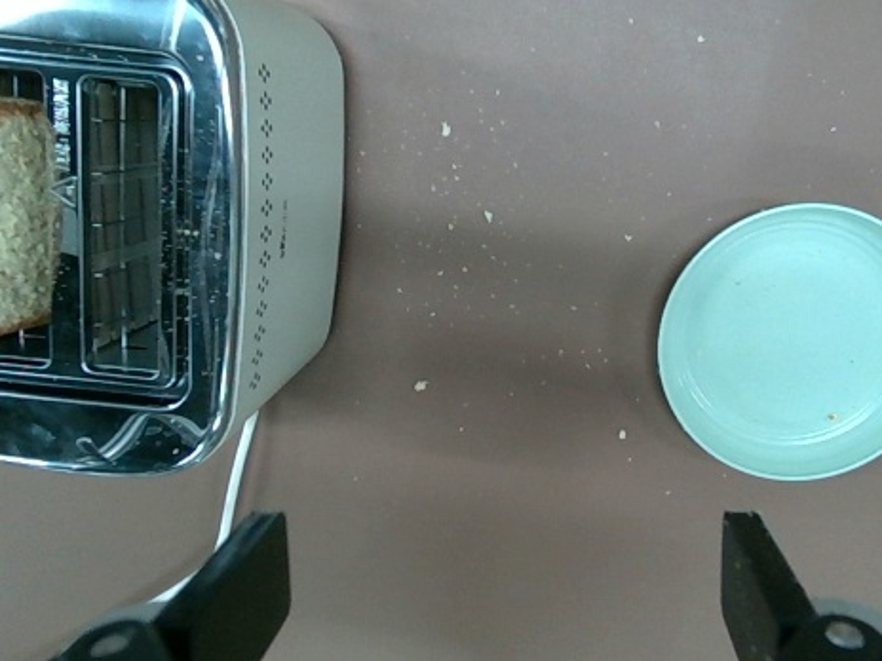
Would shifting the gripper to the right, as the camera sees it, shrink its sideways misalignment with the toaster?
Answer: no
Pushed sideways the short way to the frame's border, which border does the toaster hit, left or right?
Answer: left
